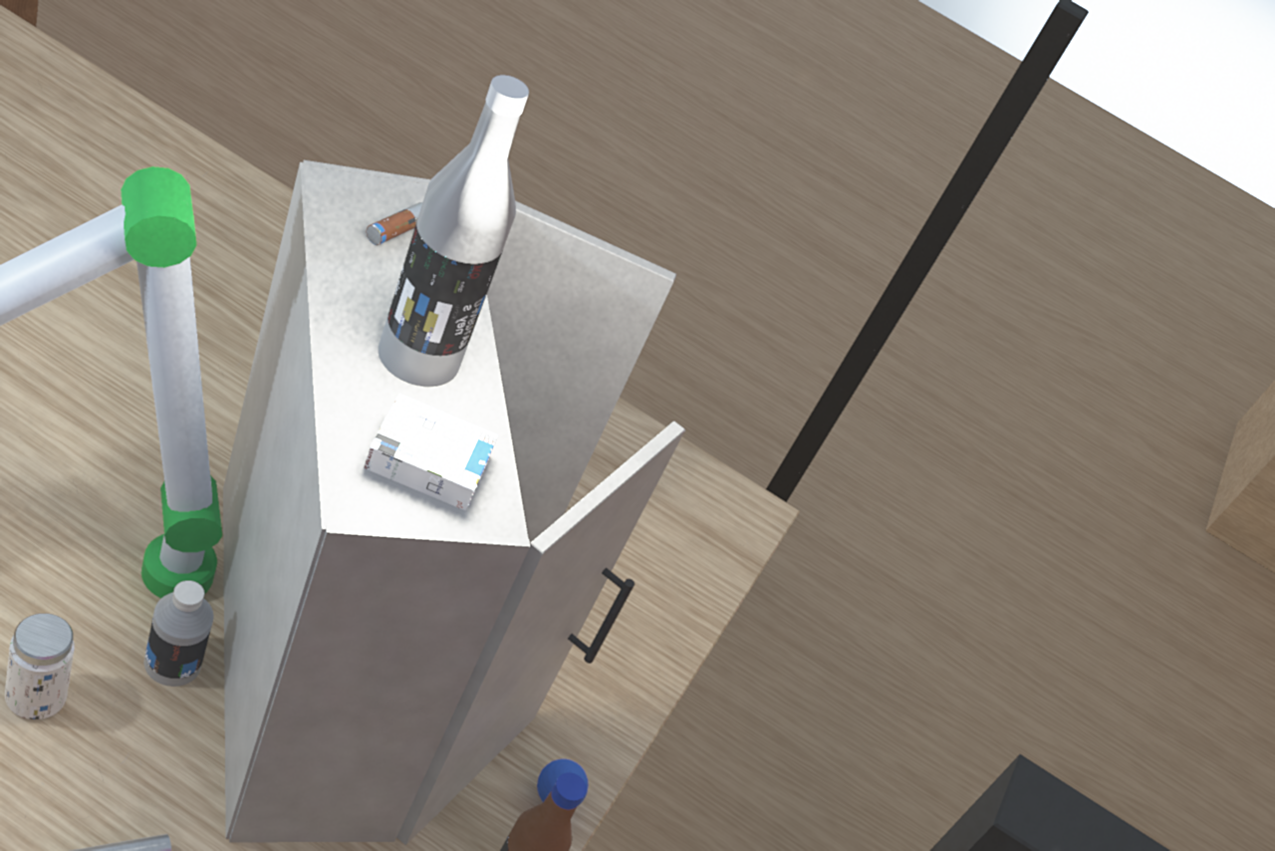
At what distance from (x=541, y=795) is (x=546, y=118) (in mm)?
2877

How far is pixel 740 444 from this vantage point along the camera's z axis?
365.3 centimetres

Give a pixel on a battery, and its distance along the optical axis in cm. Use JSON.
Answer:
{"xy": [393, 224], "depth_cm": 150.2}

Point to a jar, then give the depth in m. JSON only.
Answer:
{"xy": [39, 666], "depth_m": 1.539}

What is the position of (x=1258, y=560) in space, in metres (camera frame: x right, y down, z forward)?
(1.589, 0.345, 4.000)

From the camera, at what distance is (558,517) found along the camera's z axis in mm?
1885

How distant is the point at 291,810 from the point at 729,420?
2249mm

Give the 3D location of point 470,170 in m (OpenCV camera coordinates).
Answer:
(-0.134, -0.204, 1.253)

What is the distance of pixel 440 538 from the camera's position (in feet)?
4.20

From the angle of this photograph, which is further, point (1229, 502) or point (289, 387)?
point (1229, 502)

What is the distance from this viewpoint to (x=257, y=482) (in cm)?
161.6

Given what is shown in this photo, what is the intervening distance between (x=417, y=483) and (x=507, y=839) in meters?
0.45

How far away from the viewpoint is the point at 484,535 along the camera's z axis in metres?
1.30

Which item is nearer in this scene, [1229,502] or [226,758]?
[226,758]

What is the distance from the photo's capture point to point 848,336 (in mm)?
4083

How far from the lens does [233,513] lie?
1.77m

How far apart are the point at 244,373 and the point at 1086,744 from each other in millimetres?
2133

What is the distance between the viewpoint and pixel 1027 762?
2.32 meters

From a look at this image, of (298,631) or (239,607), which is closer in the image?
(298,631)
